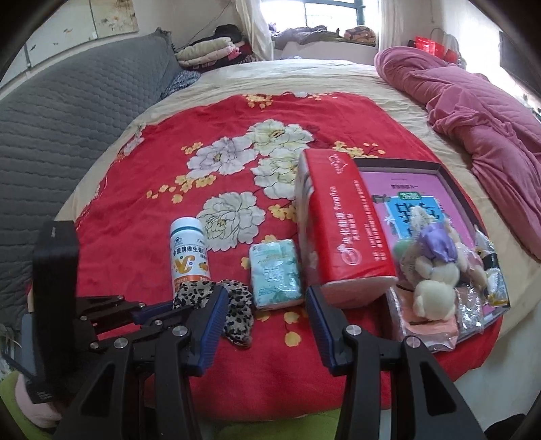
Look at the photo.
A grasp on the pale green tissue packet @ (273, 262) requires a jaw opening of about 50 millimetres.
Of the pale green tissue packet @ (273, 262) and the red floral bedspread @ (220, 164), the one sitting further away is the red floral bedspread.
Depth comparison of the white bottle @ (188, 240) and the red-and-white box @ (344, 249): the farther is the white bottle.
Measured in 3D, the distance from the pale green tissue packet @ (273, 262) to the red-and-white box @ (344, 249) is 87 millimetres.
